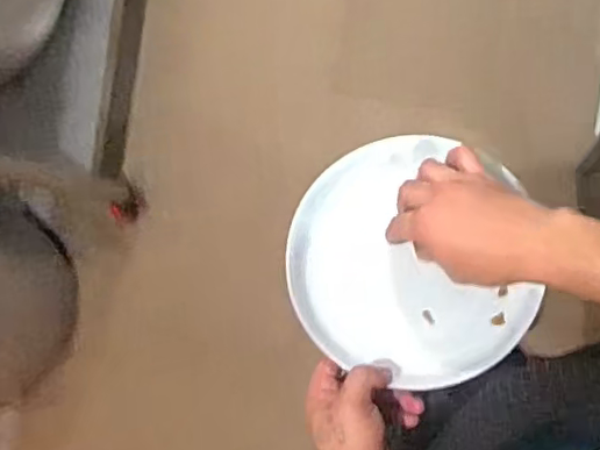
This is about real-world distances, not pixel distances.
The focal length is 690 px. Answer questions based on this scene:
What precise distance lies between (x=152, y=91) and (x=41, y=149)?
10.43 inches

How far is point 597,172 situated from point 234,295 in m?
0.860

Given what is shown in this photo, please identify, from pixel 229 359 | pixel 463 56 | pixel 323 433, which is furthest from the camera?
pixel 229 359

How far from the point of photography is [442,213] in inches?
20.17

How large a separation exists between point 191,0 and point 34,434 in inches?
41.24

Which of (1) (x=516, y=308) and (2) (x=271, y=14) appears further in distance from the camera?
(2) (x=271, y=14)

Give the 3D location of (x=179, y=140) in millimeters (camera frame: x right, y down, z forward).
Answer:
(-256, -186, 1602)

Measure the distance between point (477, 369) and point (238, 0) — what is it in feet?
4.138

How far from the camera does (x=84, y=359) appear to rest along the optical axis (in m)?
1.697

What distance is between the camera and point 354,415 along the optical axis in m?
0.516

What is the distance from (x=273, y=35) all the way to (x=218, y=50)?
12.9 cm

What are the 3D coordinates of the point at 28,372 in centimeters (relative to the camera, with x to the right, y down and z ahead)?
(-60.9, 34.1, 170.1)

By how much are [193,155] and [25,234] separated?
0.405 m

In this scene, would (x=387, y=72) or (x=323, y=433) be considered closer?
(x=323, y=433)

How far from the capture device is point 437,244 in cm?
51.2

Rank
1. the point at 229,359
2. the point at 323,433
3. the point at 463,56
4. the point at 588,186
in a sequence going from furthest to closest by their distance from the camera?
the point at 229,359 → the point at 463,56 → the point at 588,186 → the point at 323,433

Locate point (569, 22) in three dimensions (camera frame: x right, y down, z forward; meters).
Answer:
(0.543, -0.411, 1.335)

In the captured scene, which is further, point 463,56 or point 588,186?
point 463,56

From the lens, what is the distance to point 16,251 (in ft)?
5.384

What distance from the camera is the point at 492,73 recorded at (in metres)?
1.439

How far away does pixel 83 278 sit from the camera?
5.405 ft

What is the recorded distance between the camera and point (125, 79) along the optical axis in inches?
61.67

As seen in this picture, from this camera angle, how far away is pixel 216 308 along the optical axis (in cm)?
165.1
